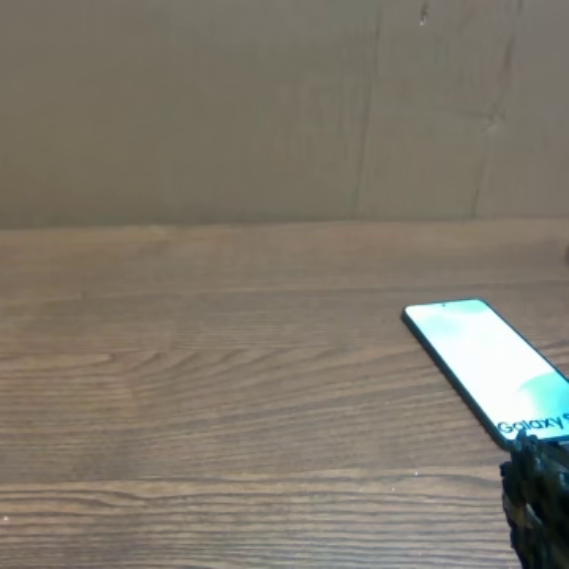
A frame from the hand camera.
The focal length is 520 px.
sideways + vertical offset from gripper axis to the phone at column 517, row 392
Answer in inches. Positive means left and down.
-7.7, 5.7

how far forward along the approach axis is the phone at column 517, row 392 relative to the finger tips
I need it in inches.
8.2

